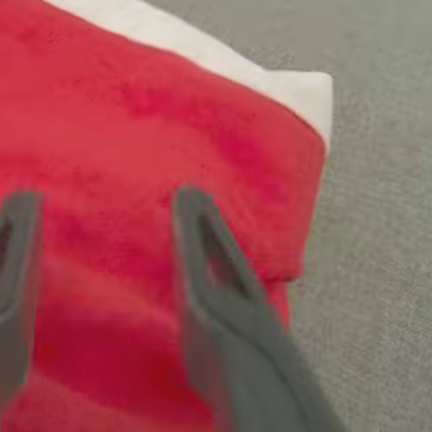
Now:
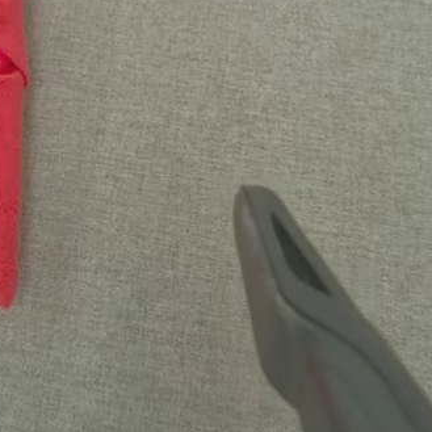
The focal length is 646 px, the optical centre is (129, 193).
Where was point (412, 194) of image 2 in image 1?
out of view
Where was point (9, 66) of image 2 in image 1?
hidden
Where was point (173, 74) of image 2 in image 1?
out of view
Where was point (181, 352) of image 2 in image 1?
out of view
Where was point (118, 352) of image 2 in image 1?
out of view
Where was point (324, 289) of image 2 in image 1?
on the gripper
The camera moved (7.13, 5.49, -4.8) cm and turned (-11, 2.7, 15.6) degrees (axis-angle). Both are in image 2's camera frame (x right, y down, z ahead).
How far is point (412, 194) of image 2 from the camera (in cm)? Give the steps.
Match in image 1: out of view, so can't triangulate
Depth by eye ≈ 21.5 cm
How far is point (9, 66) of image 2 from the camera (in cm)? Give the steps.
Match in image 1: hidden, so can't triangulate
Depth by eye ≈ 20.6 cm
